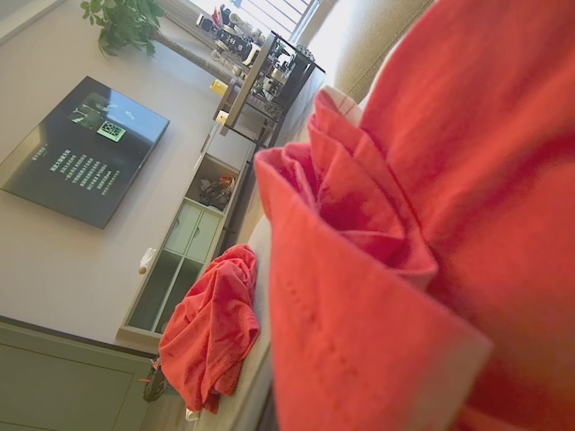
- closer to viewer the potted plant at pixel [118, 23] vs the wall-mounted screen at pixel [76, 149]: wall-mounted screen
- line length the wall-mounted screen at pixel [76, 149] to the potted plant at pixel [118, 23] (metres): 1.40
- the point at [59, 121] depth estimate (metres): 2.53
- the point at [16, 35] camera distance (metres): 2.73
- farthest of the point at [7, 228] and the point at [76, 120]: point at [76, 120]
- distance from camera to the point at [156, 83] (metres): 3.25
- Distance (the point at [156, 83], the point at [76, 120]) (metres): 0.94
